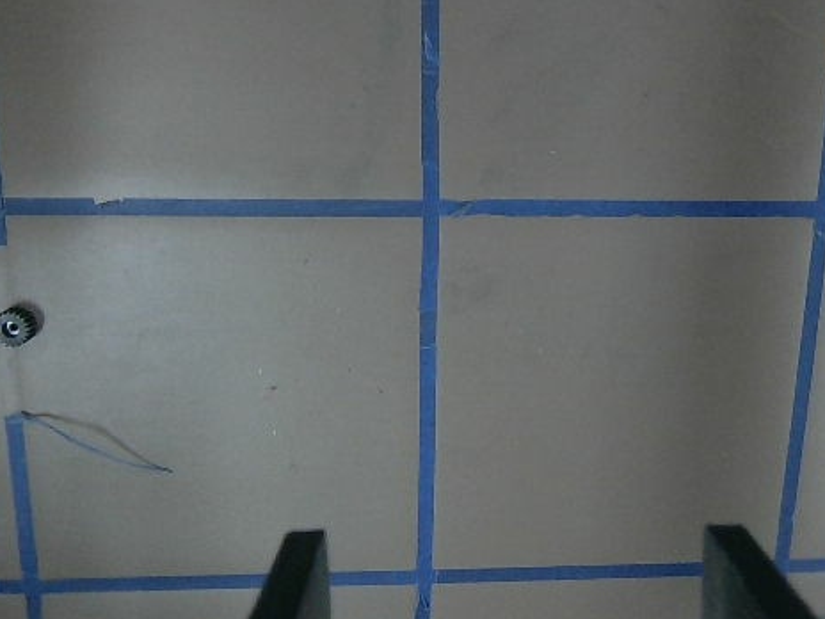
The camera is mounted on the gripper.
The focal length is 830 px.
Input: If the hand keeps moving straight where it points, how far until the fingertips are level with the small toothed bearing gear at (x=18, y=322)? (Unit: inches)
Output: 12.3 inches.
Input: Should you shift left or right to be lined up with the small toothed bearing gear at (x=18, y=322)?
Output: Left.
